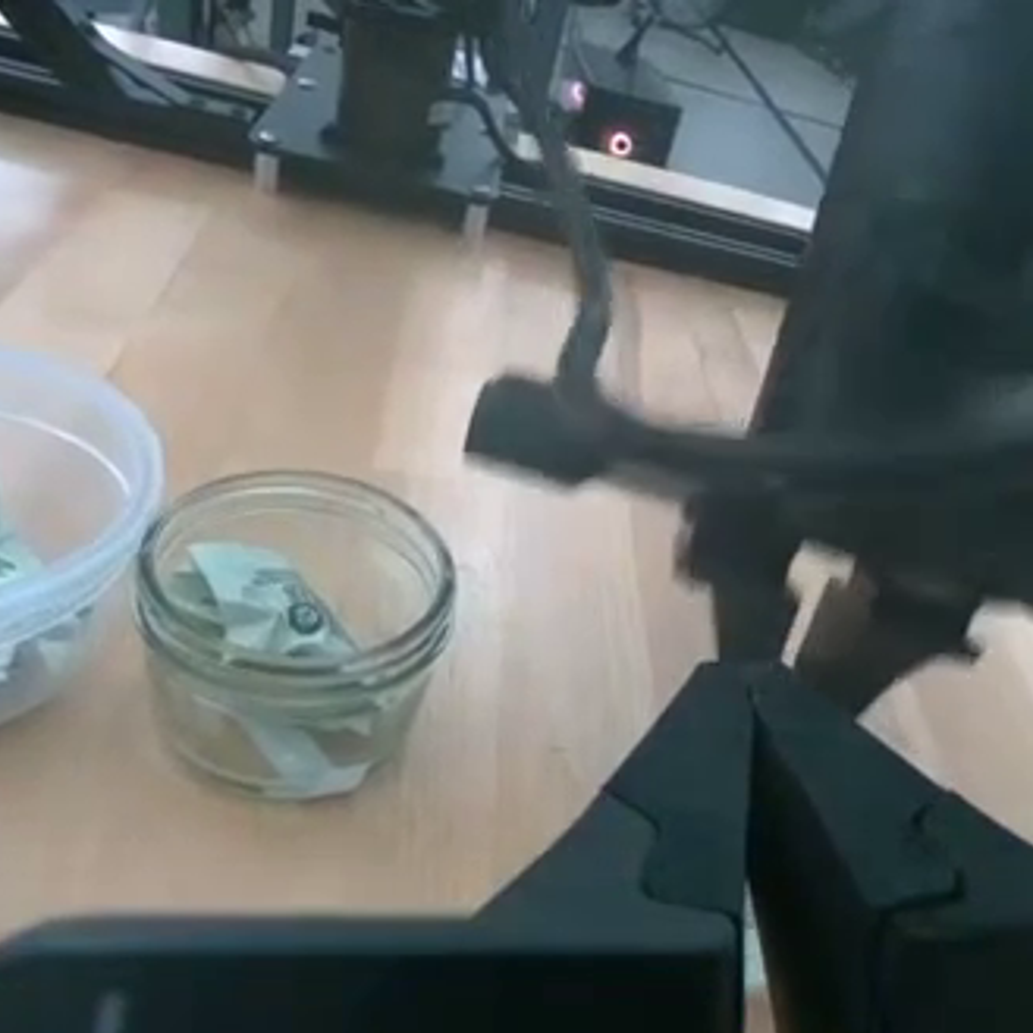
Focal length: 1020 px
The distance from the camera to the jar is 24.1 cm.
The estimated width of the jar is 6.4 cm.
